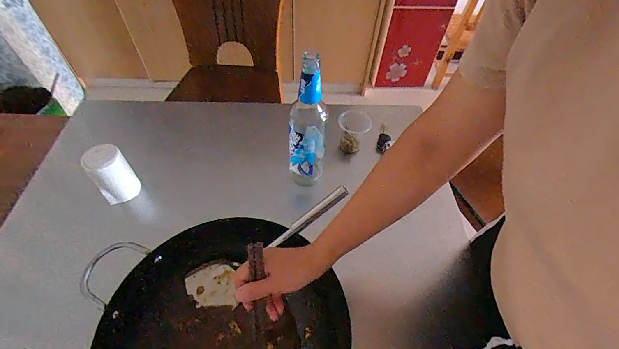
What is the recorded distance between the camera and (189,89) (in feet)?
3.661

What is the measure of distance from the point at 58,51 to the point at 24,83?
33.5 centimetres

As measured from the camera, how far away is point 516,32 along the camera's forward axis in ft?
5.069

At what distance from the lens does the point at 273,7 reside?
116.2 centimetres

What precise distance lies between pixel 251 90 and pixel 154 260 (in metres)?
1.002

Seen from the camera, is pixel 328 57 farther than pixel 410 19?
Yes

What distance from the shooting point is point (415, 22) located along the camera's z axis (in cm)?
152.4

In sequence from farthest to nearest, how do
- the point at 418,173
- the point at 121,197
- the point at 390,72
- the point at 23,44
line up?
the point at 390,72
the point at 23,44
the point at 121,197
the point at 418,173

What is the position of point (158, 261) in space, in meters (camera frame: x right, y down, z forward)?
(-0.239, 0.137, 0.494)

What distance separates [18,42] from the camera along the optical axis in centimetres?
126.4

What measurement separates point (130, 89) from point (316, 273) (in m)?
1.796

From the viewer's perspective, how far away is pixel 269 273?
0.379 meters

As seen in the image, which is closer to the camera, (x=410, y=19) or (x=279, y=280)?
(x=279, y=280)

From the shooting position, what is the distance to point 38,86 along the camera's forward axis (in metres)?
1.269

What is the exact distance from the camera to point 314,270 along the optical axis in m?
0.383

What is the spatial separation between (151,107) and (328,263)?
1.940 feet

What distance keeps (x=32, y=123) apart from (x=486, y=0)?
1.859 m

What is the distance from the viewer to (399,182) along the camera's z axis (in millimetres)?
359

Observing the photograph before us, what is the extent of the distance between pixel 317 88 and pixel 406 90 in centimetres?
147.2

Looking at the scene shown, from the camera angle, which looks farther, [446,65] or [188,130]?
[446,65]

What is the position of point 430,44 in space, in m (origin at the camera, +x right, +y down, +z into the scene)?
(0.635, -0.680, 1.639)

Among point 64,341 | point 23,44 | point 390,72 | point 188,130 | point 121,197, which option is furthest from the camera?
point 390,72

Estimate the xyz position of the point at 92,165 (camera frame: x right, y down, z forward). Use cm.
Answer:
(-35.5, -1.5, 51.3)
